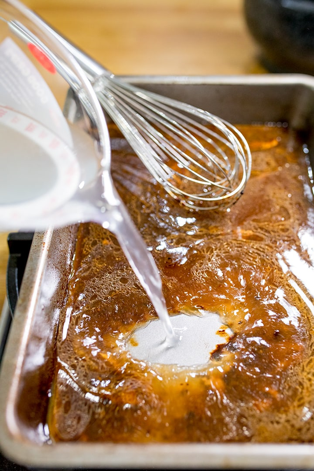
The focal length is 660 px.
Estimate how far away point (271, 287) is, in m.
0.411
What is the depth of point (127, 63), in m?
0.579
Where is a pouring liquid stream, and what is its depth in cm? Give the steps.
Pixel: (138, 260)
Endpoints: (104, 172), (176, 345)
Apparent span = sqrt((176 - 104)^2 + (345 - 172)^2) = 187 px
Real span: about 10.4 cm
Depth = focal length * real span / apparent span = 660 * 10.4 / 187 = 36.7 cm
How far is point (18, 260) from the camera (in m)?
0.401
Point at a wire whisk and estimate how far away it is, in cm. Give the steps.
Pixel: (170, 136)
Endpoints: (11, 21), (241, 192)
Apparent span = sqrt((241 - 11)^2 + (192 - 21)^2) = 287 px
Real span: about 20.4 cm
Depth = focal length * real span / apparent span = 660 * 20.4 / 287 = 46.9 cm
